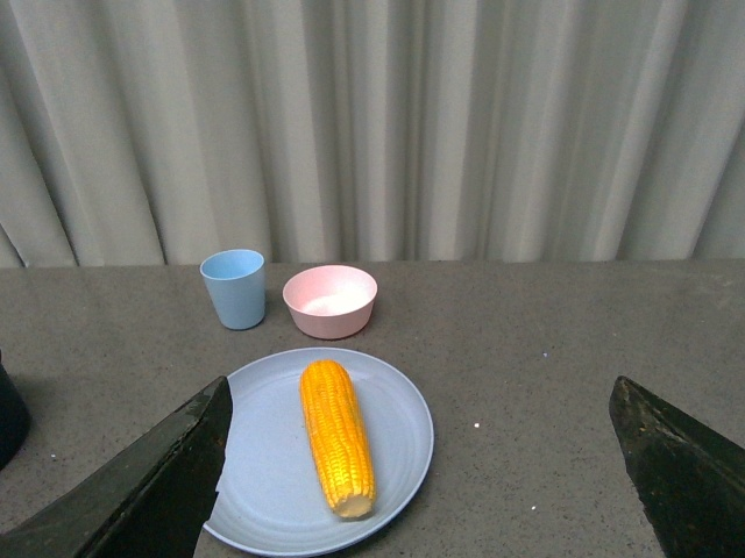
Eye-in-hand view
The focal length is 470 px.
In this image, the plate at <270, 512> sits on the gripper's left.
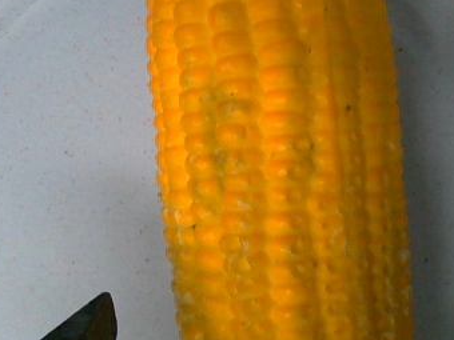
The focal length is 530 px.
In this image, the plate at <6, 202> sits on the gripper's left.
